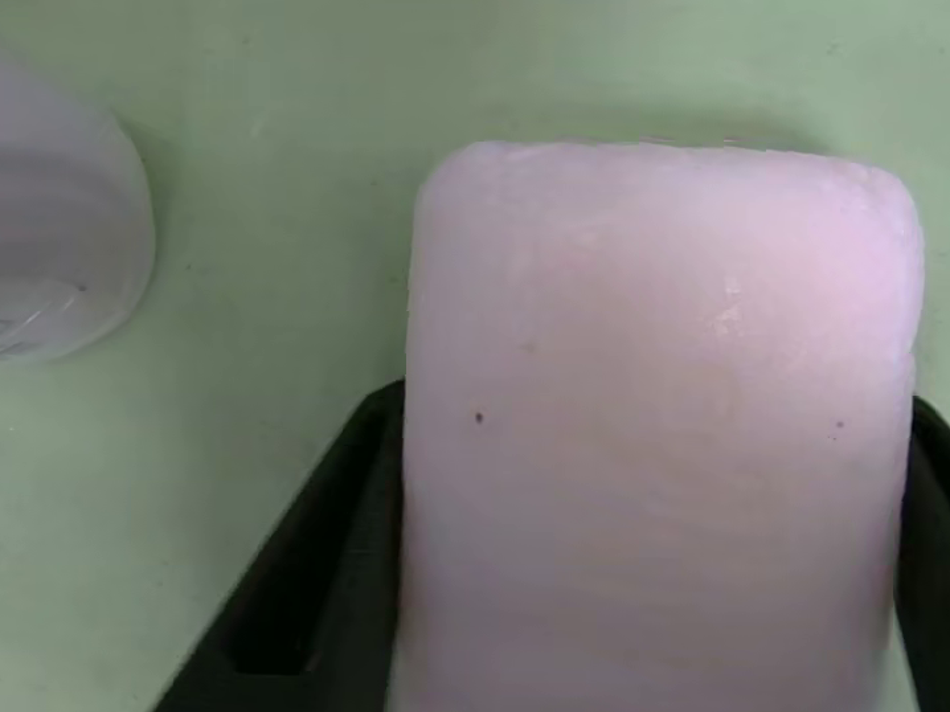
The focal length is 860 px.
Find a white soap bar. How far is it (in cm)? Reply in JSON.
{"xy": [663, 318], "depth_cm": 10.1}
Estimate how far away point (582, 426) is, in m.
0.102
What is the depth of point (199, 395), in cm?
12.3
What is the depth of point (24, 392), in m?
0.124
